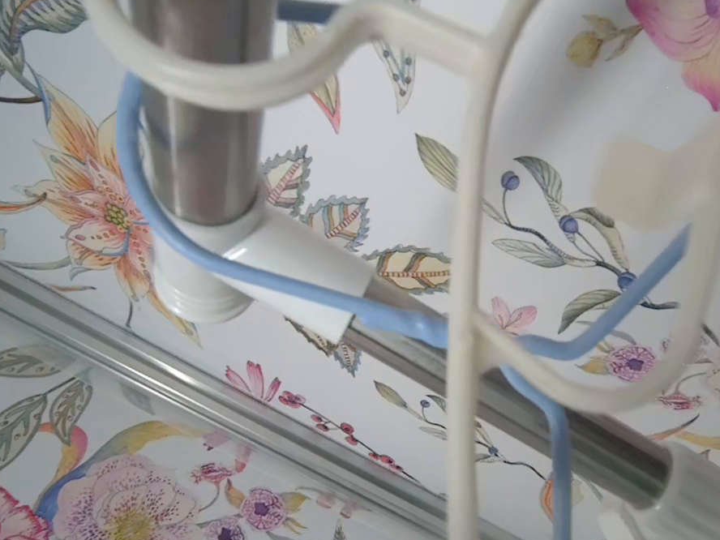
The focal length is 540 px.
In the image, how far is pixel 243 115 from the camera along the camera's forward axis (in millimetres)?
111

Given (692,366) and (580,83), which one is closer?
(580,83)

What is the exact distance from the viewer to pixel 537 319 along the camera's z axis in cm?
38.9

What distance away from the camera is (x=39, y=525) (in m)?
0.480

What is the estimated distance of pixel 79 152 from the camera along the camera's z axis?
17.98 inches

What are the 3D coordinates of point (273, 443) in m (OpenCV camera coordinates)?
(-0.081, 0.163, 0.553)

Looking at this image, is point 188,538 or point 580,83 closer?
point 580,83

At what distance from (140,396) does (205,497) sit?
0.114 meters

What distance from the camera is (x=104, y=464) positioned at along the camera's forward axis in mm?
523

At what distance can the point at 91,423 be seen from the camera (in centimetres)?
54.2

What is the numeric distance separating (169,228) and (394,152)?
0.795ft

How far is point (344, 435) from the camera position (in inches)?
22.07

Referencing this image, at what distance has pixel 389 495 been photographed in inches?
21.79

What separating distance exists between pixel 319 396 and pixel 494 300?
22.1 cm

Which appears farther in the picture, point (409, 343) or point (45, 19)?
point (45, 19)

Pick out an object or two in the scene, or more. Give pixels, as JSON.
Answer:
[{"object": "cream plastic hanger", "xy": [461, 464]}, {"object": "blue wire hanger", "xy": [559, 531]}]

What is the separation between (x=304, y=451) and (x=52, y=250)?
281 mm

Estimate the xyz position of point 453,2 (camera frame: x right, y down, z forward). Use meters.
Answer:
(0.052, -0.128, 0.294)
